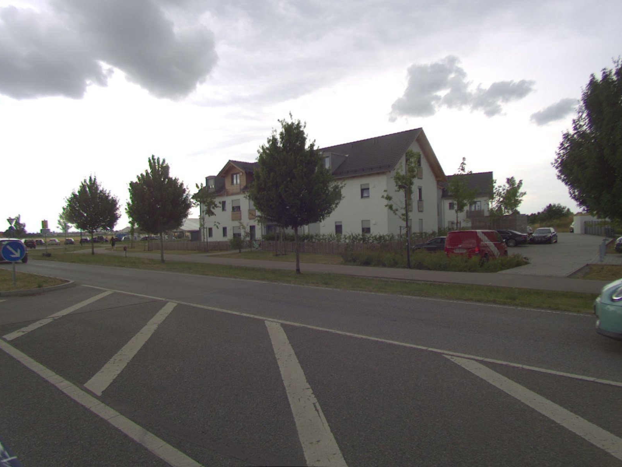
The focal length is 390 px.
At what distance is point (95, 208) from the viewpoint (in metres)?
32.0

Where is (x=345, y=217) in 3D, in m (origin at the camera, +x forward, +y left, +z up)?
(33.18, -2.84, 1.33)

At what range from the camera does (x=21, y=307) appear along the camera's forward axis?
26.7 feet

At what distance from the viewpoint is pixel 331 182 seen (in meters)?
18.0

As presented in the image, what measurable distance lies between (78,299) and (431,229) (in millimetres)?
32809

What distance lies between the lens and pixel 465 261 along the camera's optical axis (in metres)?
20.1

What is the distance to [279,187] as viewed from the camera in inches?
664

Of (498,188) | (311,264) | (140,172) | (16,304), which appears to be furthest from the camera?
(498,188)

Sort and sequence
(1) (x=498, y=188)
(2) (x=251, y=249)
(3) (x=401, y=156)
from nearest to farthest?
(3) (x=401, y=156)
(2) (x=251, y=249)
(1) (x=498, y=188)

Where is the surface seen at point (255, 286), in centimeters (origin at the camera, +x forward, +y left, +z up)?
(1155, 168, -153)

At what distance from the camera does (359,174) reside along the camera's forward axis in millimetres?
31718

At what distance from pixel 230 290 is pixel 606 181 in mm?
10140

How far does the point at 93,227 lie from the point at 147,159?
12456mm

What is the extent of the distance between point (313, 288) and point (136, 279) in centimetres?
710

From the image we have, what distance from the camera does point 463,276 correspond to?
665 inches

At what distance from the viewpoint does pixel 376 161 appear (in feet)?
106

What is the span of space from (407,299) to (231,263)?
18.2 meters

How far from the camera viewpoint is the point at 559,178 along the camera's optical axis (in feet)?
38.7

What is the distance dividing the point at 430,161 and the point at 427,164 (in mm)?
369

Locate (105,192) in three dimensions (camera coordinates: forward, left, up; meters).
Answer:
(33.42, 18.32, 3.56)

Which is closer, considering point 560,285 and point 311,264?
point 560,285

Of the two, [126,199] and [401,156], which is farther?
[401,156]

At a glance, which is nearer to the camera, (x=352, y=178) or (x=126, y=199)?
(x=126, y=199)
